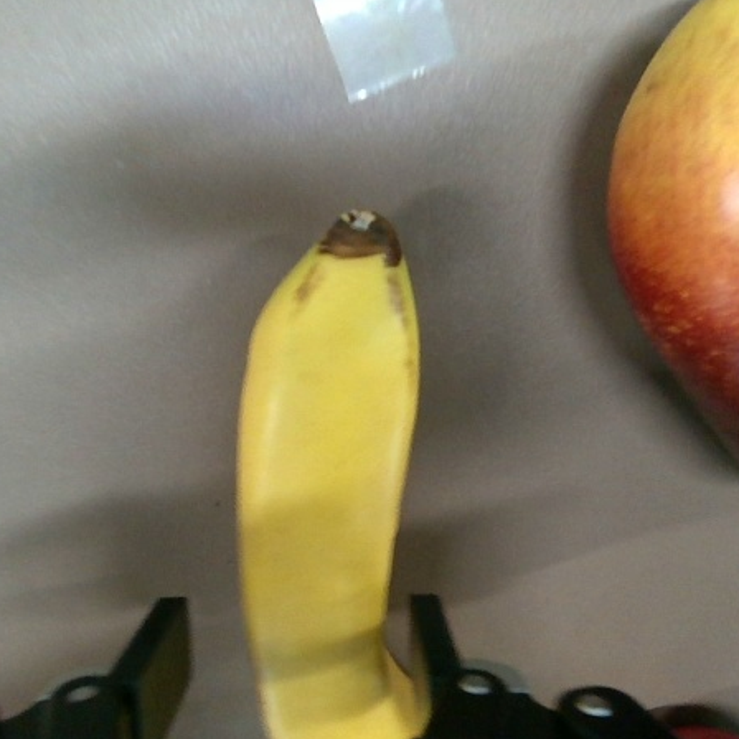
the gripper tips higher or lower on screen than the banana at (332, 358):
Lower.
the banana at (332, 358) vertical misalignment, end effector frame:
71 millimetres up.
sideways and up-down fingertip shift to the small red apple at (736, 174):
74 millimetres to the right, then 101 millimetres up.
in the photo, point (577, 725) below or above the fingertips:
Below.
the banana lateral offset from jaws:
9 millimetres to the right.
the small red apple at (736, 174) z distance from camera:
101 millimetres.
